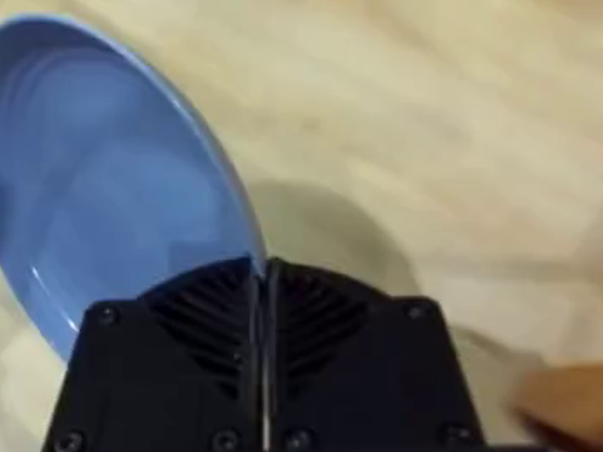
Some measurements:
Which is nearer to the camera, would you say: pixel (115, 279) or pixel (574, 262)?
Answer:
pixel (115, 279)
I want the one farther from the camera, pixel (274, 161) or pixel (130, 203).
Answer:
pixel (274, 161)
Which is nearer in depth, pixel (437, 23) or pixel (314, 316)?
Answer:
pixel (314, 316)
For this image, determine the depth of pixel (226, 103). (Unit: inches) Just the number.
Answer:
18.2
